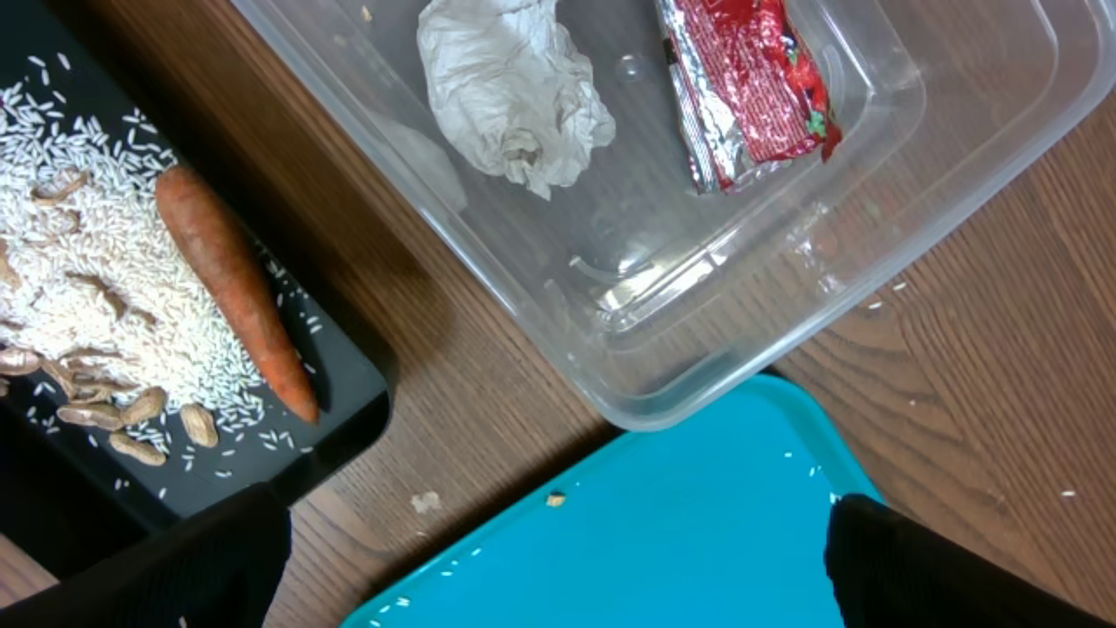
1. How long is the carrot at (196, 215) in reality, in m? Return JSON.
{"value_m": 0.124}
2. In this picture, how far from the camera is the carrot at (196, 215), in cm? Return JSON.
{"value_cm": 23.2}
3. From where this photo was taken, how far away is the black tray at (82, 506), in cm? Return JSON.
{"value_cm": 28.2}
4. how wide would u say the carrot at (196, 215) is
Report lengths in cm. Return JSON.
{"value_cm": 2.1}
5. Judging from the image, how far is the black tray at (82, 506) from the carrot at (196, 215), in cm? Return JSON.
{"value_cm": 17.1}
